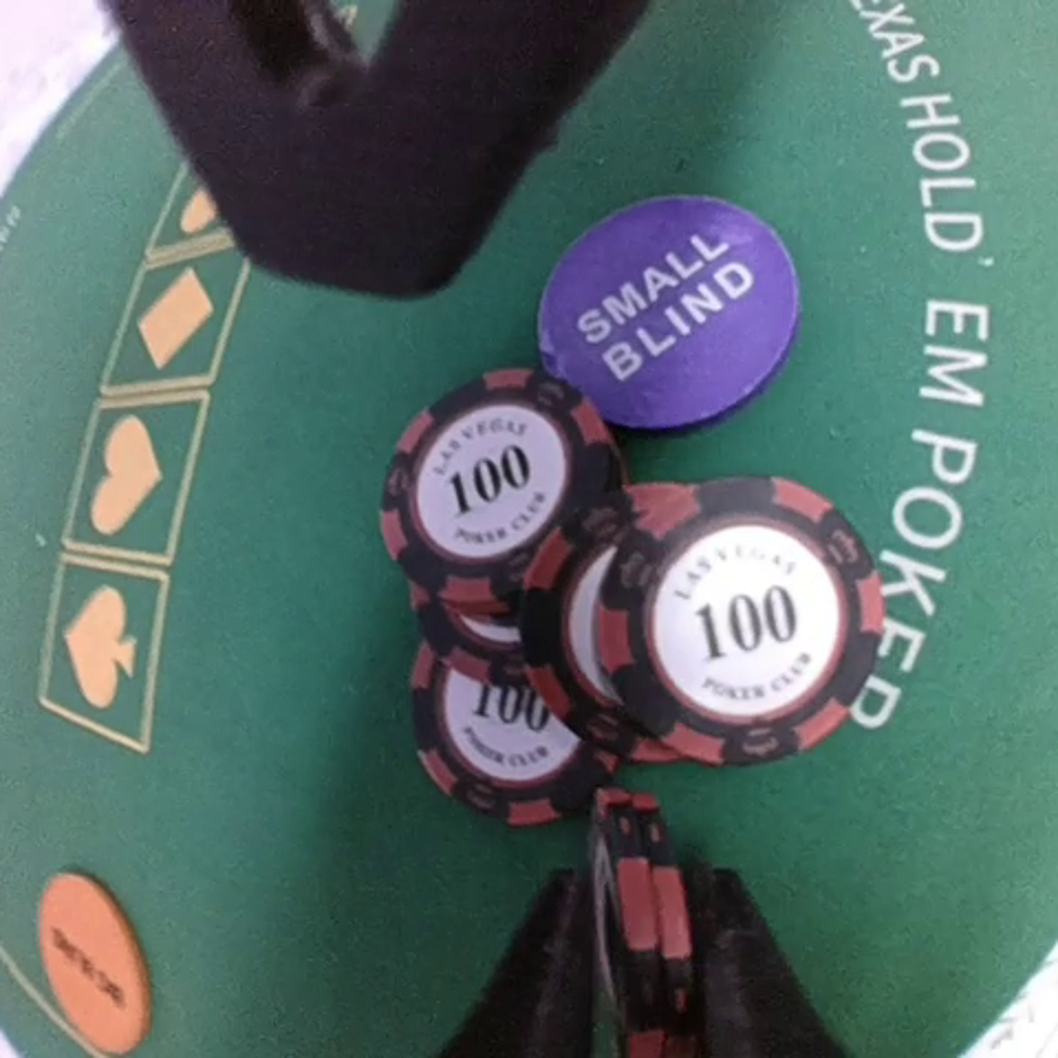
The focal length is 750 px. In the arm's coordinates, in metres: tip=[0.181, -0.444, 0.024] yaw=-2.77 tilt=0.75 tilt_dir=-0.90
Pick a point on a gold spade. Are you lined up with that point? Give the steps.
Gold spade: at (102, 651)
Where the gripper would land if lowered straight down: (644, 899)
Error right in the picture ≈ -0.147 m
Error up in the picture ≈ 0.034 m
Picture right, in the arm's axes = (cos(yaw), sin(yaw)) = (cos(-2.77), sin(-2.77)) = (-0.932, -0.363)
Picture up, in the arm's axes = (-sin(yaw), cos(yaw)) = (0.363, -0.932)
Move = error right · picture right + error up · picture up = -0.147 · (-0.932, -0.363) + 0.034 · (0.363, -0.932) = (0.149, 0.022) m
Target = tip + move = (0.181, -0.444) + (0.149, 0.022) = (0.330, -0.422) m
Length of the move = √(0.149² + 0.022²) = 0.151 m
Lined up (within 0.02 m)? 0.151 ≥ 0.02, so no
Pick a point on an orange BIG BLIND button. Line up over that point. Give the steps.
Orange BIG BLIND button: at (91, 957)
Where the gripper would land if lowered straight down: (644, 899)
Error right in the picture ≈ -0.149 m
Error up in the picture ≈ -0.047 m
Picture right, in the arm's axes = (cos(yaw), sin(yaw)) = (cos(-2.77), sin(-2.77)) = (-0.932, -0.363)
Picture up, in the arm's axes = (-sin(yaw), cos(yaw)) = (0.363, -0.932)
Move = error right · picture right + error up · picture up = -0.149 · (-0.932, -0.363) + (-0.047) · (0.363, -0.932) = (0.122, 0.098) m
Target = tip + move = (0.181, -0.444) + (0.122, 0.098) = (0.303, -0.346) m
Length of the move = √(0.122² + 0.098²) = 0.156 m
Lined up to begin with (within 0.02 m)? 0.156 ≥ 0.02, so no
